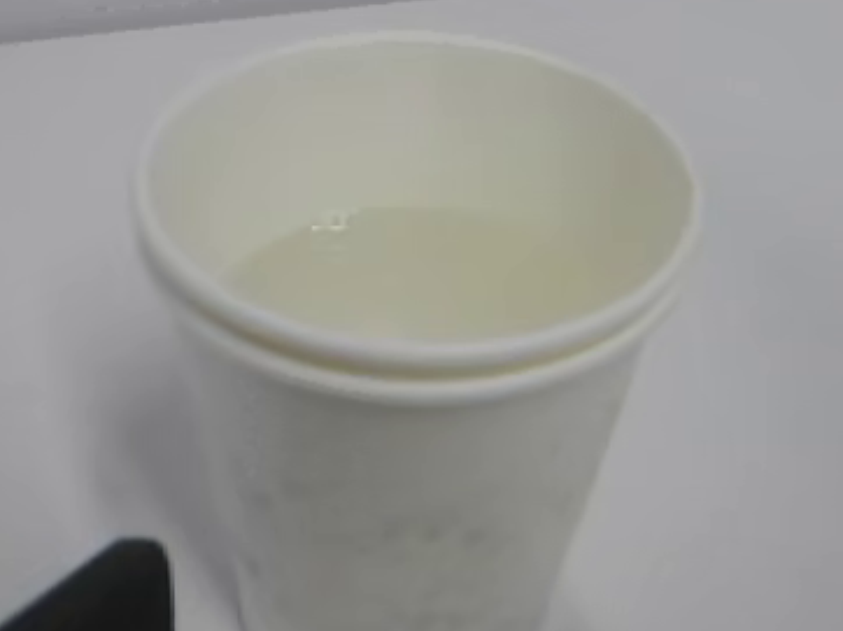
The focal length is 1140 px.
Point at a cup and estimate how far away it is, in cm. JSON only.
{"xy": [404, 478], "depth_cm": 13.9}
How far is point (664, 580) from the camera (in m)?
0.209
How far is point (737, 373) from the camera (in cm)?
25.7
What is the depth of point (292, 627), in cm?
17.2
